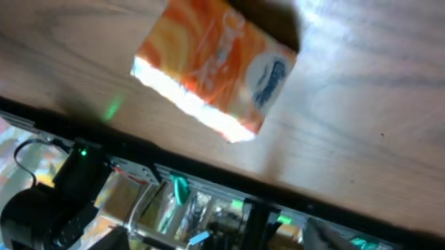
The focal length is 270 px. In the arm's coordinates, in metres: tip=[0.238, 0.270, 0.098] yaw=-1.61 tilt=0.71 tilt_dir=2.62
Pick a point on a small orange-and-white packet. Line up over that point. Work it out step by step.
Small orange-and-white packet: pixel (213, 68)
Going straight down, the gripper lands at: (255, 124)
Offset right in the picture ≈ -0.025 m
Offset up in the picture ≈ 0.015 m
Picture right, in the arm's axes = (cos(yaw), sin(yaw)) = (cos(-1.61), sin(-1.61)) = (-0.039, -0.999)
Picture up, in the arm's axes = (-sin(yaw), cos(yaw)) = (0.999, -0.039)
Move = offset right × picture right + offset up × picture up = -0.025 × (-0.039, -0.999) + 0.015 × (0.999, -0.039) = (0.016, 0.024) m
Target = tip + move = (0.238, 0.270) + (0.016, 0.024) = (0.254, 0.294) m
Length of the move = √(0.016² + 0.024²) = 0.029 m
Lined up to begin with (within 0.02 m)? 0.029 ≥ 0.02, so no
